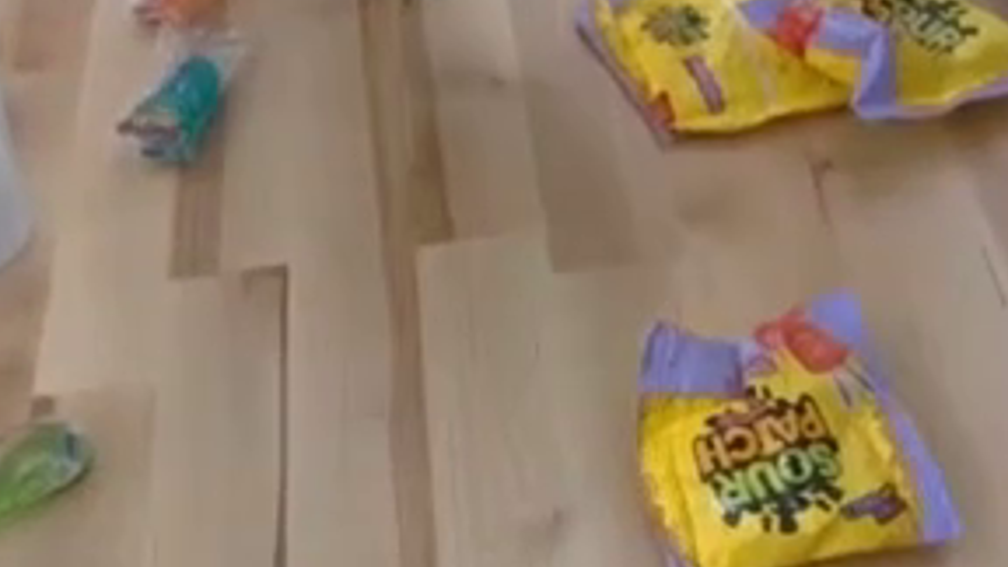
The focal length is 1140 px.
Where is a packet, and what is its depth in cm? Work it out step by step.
Position in the image: (792, 477)
Endpoints: (640, 465), (905, 414)
Apparent span = √((905 − 640)² + (465 − 414)²) = 270 px
True span ≈ 7.1 cm
Distance from the camera = focal length × true span / apparent span = 1140 × 7.1 / 270 = 30.0 cm
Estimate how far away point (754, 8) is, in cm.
38.7
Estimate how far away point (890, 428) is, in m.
0.302
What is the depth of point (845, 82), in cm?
36.9
